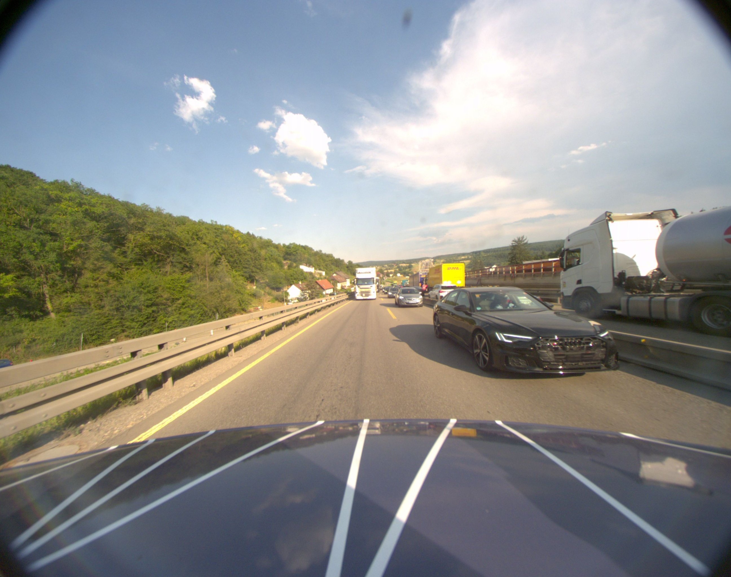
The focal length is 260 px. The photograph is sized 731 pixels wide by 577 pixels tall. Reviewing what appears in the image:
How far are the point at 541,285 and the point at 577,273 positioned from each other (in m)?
20.3

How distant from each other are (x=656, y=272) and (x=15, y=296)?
67143 millimetres

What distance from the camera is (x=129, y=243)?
174 ft

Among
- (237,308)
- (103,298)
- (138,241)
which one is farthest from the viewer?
(237,308)

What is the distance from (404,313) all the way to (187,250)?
66.3 meters

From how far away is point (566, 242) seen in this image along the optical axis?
36.1 feet

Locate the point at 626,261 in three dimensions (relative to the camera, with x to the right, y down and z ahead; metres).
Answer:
(9.27, -1.08, 9.15)

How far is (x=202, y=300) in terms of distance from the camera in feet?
179

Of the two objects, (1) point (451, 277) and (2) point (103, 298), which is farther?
(2) point (103, 298)

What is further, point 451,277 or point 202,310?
point 202,310

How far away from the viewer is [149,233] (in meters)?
53.4

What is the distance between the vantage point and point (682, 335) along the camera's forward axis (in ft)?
23.2

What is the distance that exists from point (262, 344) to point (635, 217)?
13.9 meters

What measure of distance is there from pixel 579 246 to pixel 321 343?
421 inches

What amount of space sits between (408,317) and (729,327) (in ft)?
32.4

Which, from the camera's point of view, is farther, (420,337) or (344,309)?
(344,309)

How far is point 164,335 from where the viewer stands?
1829 inches

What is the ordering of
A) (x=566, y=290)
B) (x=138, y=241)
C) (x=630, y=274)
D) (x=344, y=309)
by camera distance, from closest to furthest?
(x=630, y=274), (x=566, y=290), (x=344, y=309), (x=138, y=241)

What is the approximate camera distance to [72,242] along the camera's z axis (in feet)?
121

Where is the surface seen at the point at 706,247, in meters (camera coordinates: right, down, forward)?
(8.68, -1.13, 6.56)

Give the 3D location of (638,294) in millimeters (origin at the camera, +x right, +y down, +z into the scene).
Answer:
(10236, 106, 9671)

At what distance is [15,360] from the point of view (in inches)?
1147

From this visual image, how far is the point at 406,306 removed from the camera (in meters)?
20.0
